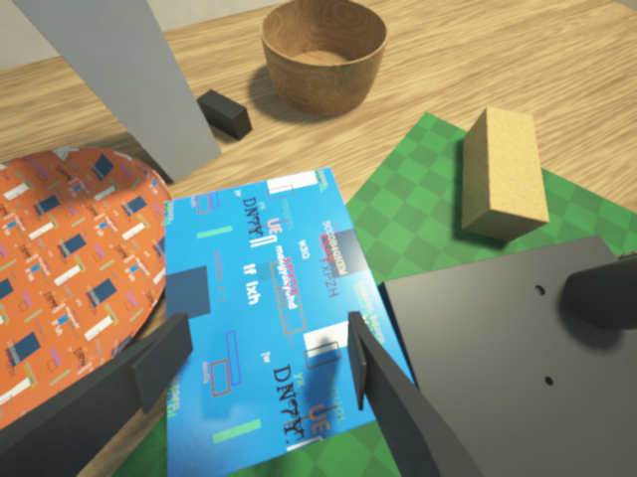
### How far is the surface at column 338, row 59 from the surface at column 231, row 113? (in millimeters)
220 millimetres

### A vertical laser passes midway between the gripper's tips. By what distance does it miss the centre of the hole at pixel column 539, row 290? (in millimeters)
221 millimetres

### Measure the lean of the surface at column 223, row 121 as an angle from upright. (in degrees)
1 degree

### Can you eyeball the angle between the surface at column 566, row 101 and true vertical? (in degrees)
90 degrees

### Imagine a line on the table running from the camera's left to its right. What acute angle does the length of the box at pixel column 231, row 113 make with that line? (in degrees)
35 degrees

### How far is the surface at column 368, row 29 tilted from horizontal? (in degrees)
87 degrees

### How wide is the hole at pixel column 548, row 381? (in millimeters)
6 millimetres

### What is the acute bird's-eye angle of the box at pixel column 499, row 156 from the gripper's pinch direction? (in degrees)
74 degrees

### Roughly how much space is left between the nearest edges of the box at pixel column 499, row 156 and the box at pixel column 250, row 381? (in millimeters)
138 millimetres

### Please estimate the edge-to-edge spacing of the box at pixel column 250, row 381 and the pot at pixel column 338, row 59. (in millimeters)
144 millimetres

